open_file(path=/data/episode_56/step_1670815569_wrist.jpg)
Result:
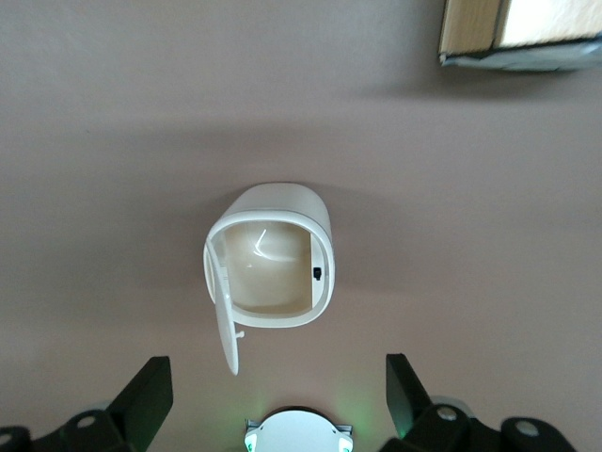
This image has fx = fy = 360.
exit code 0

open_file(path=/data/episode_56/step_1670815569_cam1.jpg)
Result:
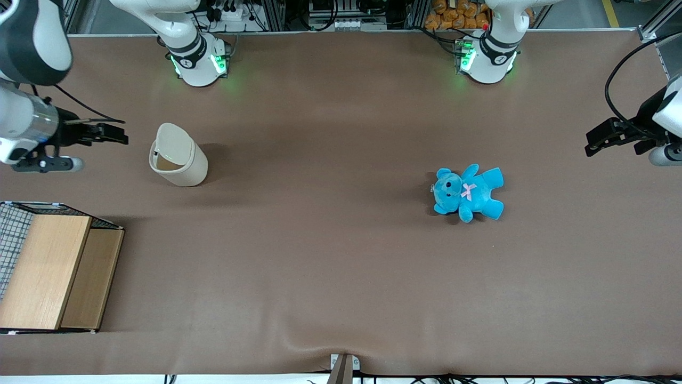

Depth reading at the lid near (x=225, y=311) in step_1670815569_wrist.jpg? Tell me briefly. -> It's roughly 34.4 centimeters from the lens.
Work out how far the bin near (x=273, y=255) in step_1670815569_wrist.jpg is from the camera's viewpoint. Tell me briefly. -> Maybe 49.0 centimeters.
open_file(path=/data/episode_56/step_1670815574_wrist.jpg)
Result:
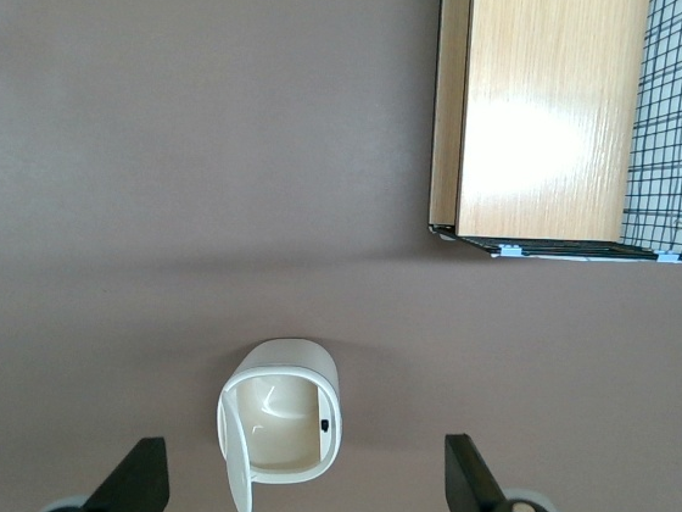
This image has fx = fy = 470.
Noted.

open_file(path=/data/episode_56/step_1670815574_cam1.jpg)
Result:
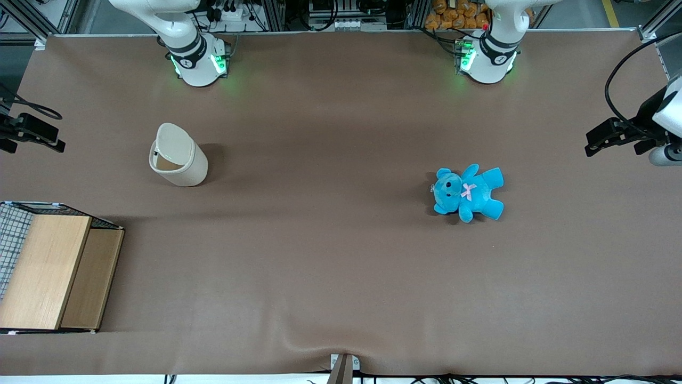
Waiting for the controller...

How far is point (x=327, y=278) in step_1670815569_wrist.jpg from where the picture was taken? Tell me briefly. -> It's about 36.6 centimeters away.
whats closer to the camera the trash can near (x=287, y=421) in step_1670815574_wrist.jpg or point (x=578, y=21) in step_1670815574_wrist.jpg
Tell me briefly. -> Point (x=578, y=21) in step_1670815574_wrist.jpg is in front.
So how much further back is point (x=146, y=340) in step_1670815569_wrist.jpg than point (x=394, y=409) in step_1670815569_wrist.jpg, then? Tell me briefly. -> Looks like 44.8 centimeters.
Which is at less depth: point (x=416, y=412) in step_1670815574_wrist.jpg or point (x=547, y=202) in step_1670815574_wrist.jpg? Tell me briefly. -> It looks like point (x=547, y=202) in step_1670815574_wrist.jpg is nearer.
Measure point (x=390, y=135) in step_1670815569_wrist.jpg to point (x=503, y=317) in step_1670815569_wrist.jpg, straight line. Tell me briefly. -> 31.5 centimeters
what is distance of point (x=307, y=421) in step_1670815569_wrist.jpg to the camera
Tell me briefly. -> Its depth is about 59.4 centimeters.
